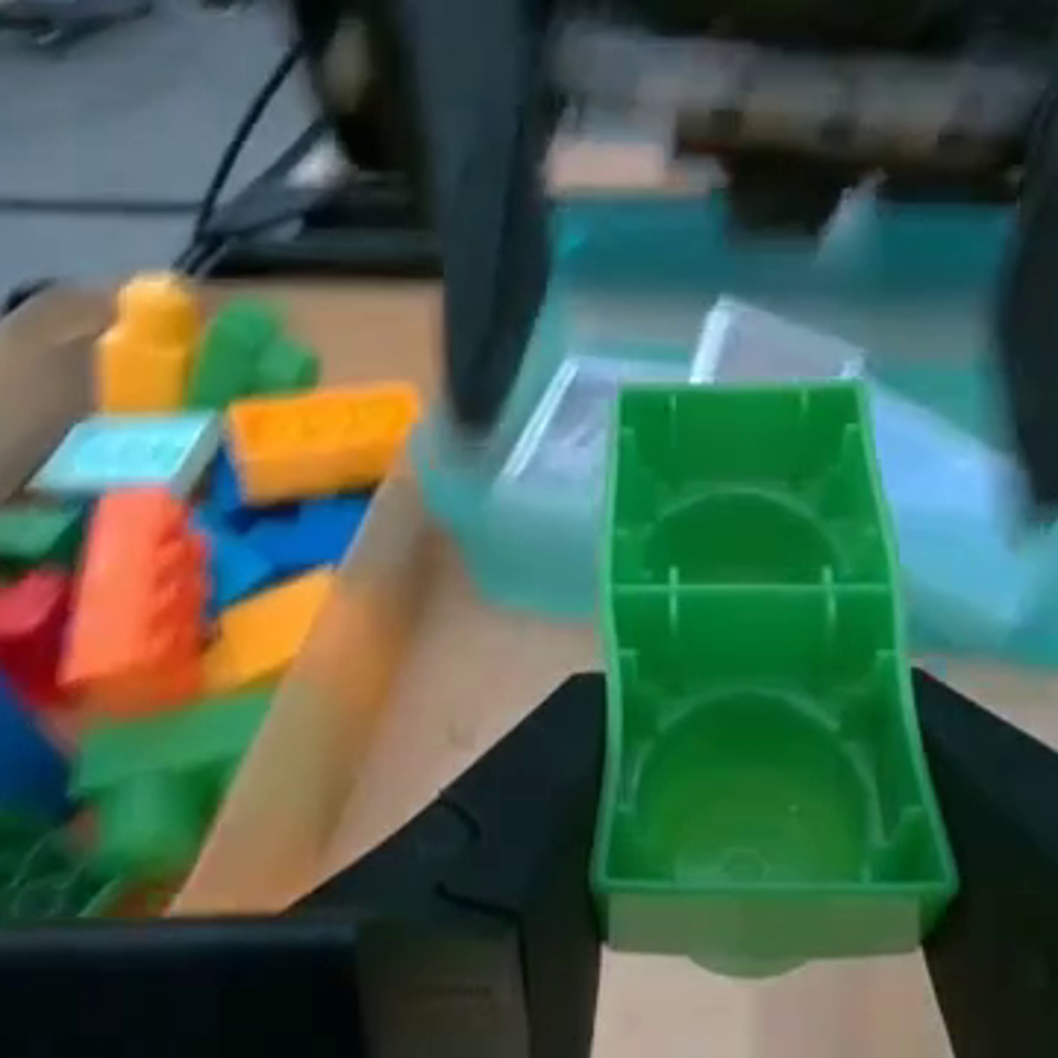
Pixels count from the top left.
true width of the glossy green plastic brick at <774, 862>: 29 mm.
depth to the glossy green plastic brick at <774, 862>: 93 mm.
point-to-point distance the orange brick at <318, 442>–the glossy green plastic brick at <774, 862>: 269 mm.
the orange brick at <318, 442> camera depth: 323 mm.
the glossy green plastic brick at <774, 862> end-to-end length: 64 mm.
